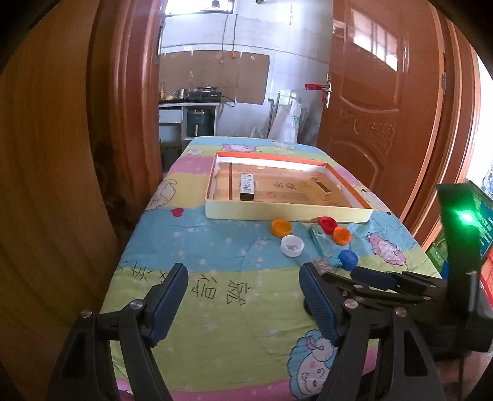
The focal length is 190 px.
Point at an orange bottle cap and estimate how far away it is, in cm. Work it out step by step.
Location: (281, 227)
Edges: (271, 227), (292, 230)
Apparent size = sqrt((292 - 271)**2 + (230 - 227)**2) = 21 px
True size ~ 3.1 cm
Depth = focal length * true size / apparent size = 190 * 3.1 / 21 = 28.0 cm
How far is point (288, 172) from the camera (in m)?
0.45
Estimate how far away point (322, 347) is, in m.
0.14
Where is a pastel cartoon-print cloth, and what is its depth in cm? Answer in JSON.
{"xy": [242, 339], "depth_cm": 14.3}
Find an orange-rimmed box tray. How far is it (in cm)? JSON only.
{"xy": [293, 190], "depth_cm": 37.1}
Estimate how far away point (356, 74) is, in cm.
65.3
